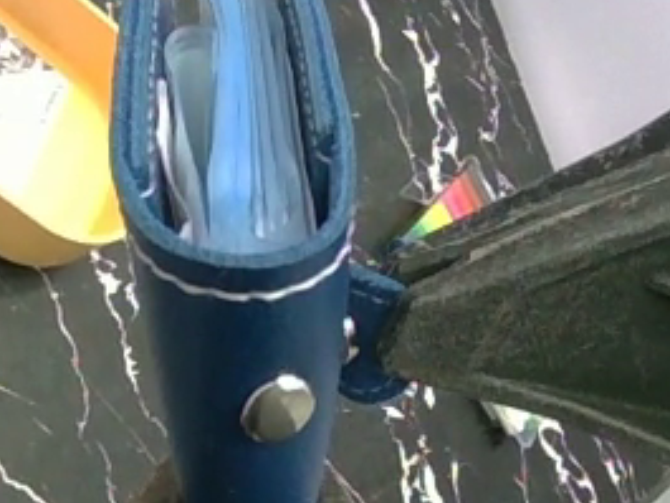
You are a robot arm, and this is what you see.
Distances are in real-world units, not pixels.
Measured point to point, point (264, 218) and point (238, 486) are 26 mm apart.
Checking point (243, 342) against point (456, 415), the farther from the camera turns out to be point (456, 415).
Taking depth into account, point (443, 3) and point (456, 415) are 275 mm apart.
